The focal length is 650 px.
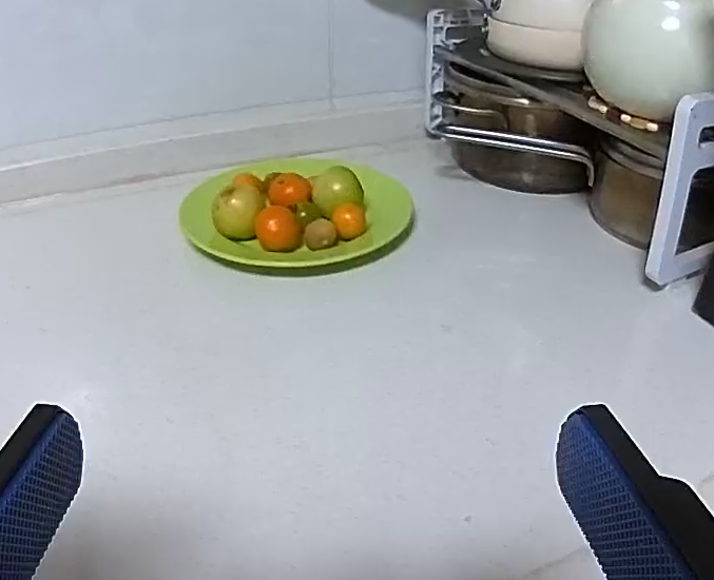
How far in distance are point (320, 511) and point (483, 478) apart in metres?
0.094

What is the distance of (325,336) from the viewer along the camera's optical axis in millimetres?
469

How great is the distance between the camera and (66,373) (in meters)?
0.422

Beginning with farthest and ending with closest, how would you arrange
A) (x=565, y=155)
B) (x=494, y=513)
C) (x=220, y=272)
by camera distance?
(x=565, y=155)
(x=220, y=272)
(x=494, y=513)

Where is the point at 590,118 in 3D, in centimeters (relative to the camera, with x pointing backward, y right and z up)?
(-51.9, 20.2, 14.3)

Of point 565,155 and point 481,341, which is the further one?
point 565,155

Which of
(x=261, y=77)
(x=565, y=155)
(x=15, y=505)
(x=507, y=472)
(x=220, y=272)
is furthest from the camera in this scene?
(x=261, y=77)

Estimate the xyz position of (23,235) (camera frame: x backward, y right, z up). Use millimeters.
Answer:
(-586, -332, 49)

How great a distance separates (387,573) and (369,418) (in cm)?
11.4

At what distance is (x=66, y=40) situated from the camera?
0.598m

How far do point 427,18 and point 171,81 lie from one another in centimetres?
30.6

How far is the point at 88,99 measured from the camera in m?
0.641

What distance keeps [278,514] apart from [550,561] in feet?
0.476

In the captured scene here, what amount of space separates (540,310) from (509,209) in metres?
0.175

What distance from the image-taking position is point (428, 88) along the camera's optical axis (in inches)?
29.89

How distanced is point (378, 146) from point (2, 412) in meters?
0.546

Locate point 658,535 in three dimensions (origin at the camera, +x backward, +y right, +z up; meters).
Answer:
(-0.079, 0.042, -0.035)

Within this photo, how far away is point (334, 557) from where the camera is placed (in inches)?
12.29

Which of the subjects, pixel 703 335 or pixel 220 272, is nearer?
pixel 703 335

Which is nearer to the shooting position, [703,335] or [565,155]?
[703,335]

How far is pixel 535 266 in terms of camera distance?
0.551m

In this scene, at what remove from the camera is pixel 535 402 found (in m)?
0.409

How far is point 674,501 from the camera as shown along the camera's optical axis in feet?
0.276
